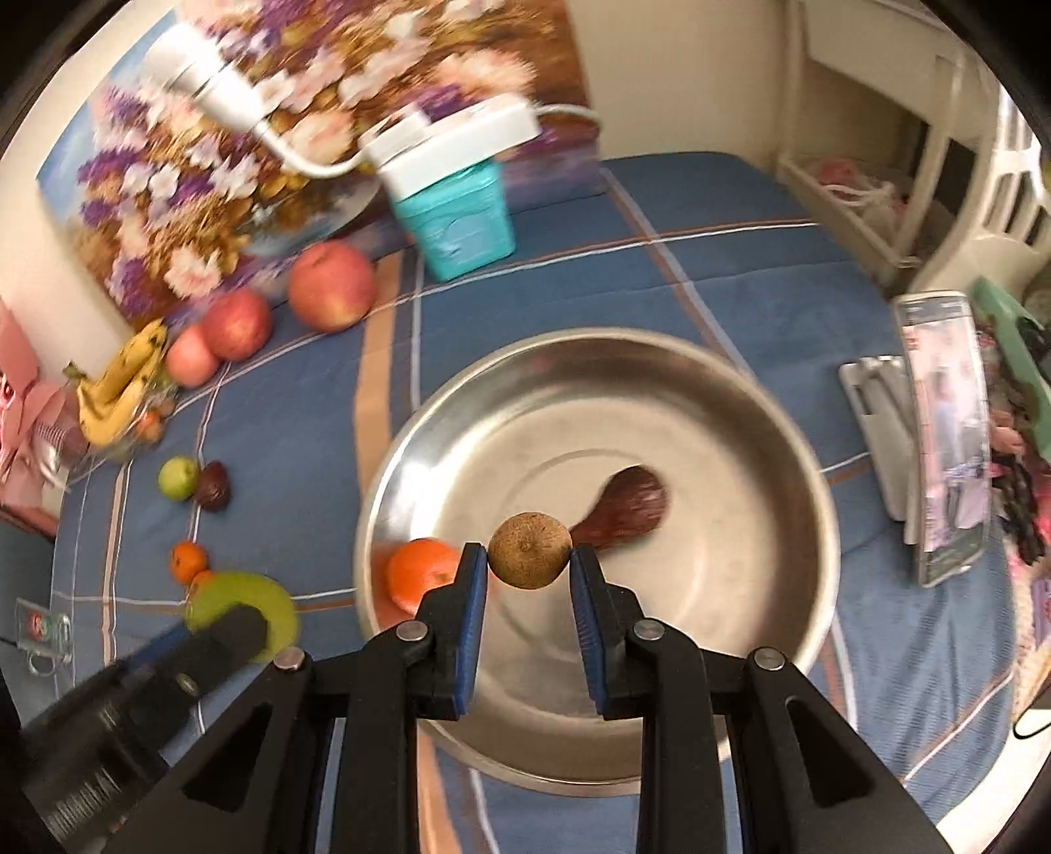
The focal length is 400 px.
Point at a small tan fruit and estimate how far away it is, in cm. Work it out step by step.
Location: (531, 546)
Edges: (511, 585), (546, 515)
Size in the image = sqrt((546 - 511)^2 + (585 - 515)^2) = 78 px
True size ≈ 2.3 cm
Distance = focal length * true size / size in the image = 400 * 2.3 / 78 = 11.8 cm
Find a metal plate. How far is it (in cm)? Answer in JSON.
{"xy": [538, 422], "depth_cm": 22.6}
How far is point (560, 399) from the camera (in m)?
0.23
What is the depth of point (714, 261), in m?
0.26
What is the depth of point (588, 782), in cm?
12.1
